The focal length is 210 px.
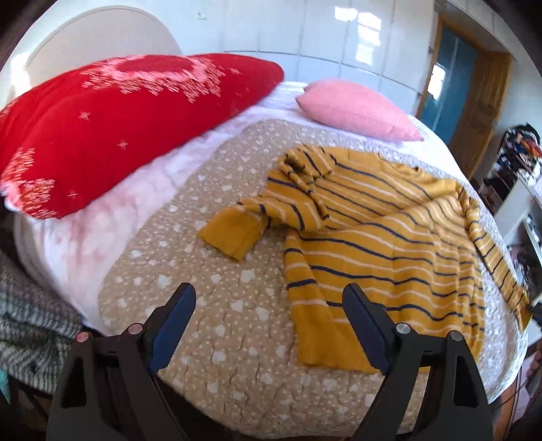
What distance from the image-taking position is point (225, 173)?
0.36m

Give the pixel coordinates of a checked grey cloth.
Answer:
(30, 322)

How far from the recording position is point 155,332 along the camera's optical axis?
0.216 feet

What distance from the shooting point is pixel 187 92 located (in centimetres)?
34.5

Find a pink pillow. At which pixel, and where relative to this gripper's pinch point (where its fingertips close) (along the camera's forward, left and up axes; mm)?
(356,109), offset (359, -249, 374)

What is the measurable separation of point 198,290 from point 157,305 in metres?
0.05

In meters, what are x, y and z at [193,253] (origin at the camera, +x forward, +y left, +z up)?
(0.237, 0.090, -0.031)

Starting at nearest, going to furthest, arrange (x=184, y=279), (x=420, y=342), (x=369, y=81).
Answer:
1. (x=420, y=342)
2. (x=184, y=279)
3. (x=369, y=81)

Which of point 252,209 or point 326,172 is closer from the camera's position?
point 252,209

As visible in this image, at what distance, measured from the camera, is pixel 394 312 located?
192 mm

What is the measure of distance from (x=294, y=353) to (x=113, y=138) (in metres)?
0.41

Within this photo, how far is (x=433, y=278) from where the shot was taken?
0.22 m

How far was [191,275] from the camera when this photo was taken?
0.703 ft

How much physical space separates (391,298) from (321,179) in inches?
8.76

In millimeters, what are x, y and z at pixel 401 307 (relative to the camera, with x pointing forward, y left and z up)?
(192, -152, -92)

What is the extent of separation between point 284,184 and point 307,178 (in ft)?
0.20

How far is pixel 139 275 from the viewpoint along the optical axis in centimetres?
20.1

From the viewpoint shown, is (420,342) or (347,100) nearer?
(420,342)

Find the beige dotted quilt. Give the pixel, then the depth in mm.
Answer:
(203, 305), 192 mm

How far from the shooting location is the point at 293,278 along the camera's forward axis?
0.20m

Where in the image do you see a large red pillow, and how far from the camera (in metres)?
[119,126], 0.256 metres
